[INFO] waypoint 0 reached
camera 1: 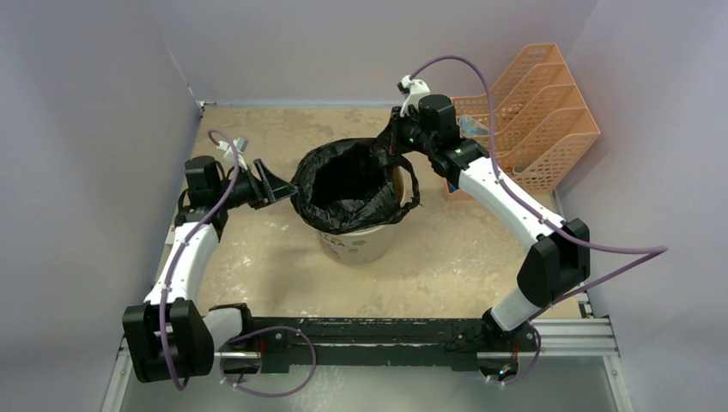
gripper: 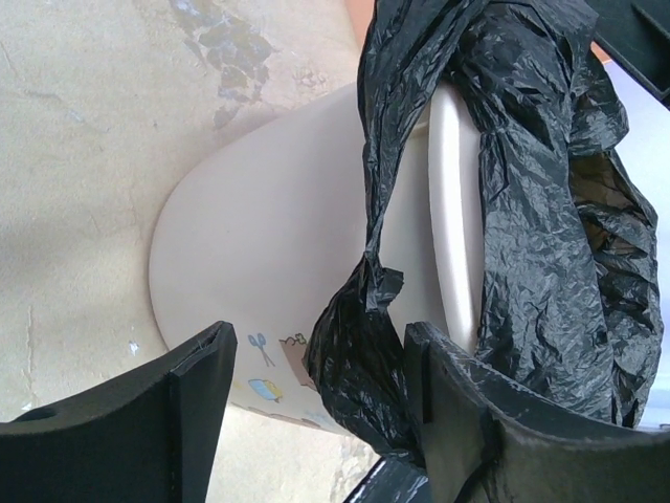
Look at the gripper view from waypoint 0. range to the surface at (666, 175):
69.6 cm
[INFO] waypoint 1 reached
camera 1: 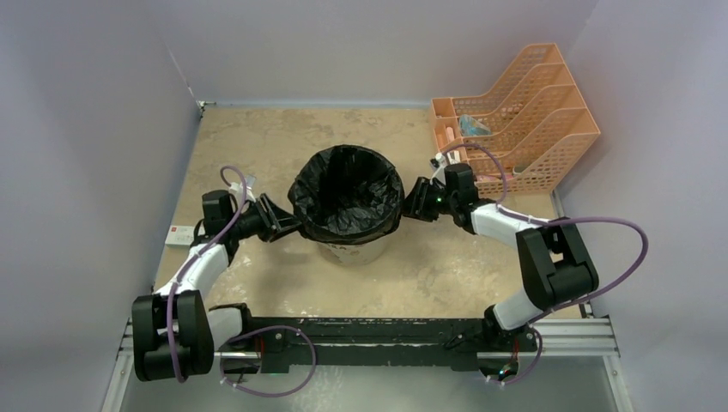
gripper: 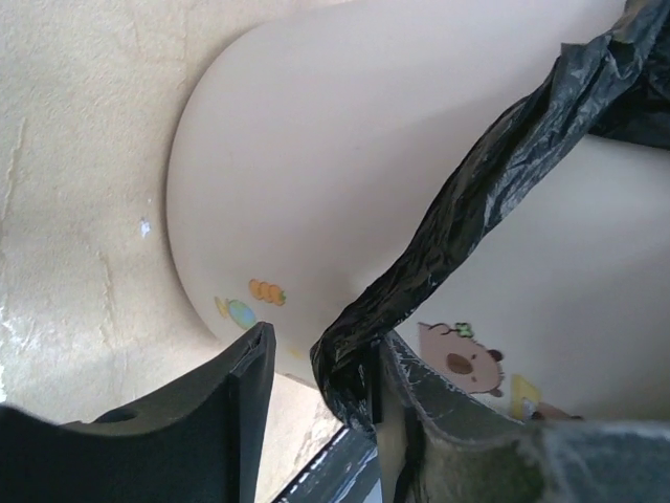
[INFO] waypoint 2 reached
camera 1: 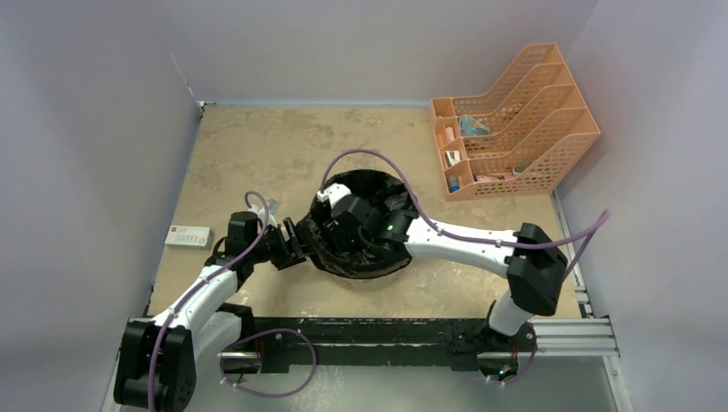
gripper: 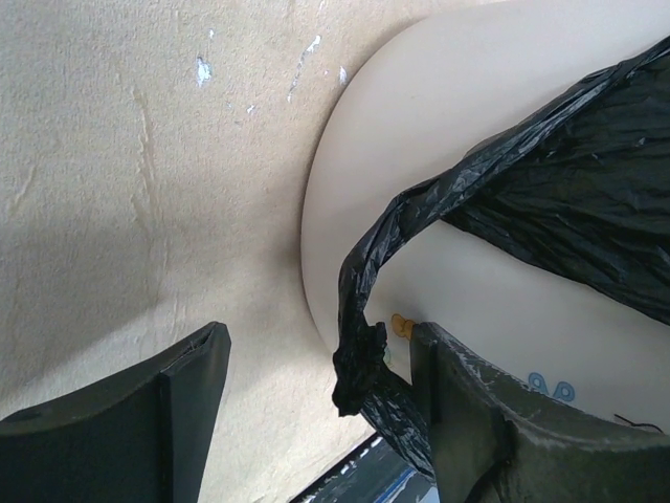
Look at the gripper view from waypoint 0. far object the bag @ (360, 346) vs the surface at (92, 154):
The surface at (92, 154)
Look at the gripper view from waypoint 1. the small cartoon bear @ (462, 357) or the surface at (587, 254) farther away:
The small cartoon bear @ (462, 357)
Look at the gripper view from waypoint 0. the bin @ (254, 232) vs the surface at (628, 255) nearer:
The bin @ (254, 232)
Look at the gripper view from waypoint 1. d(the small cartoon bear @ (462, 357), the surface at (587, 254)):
5.0 cm
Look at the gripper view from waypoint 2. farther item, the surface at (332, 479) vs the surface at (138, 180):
The surface at (332, 479)
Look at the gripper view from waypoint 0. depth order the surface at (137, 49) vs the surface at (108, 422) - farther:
The surface at (137, 49)
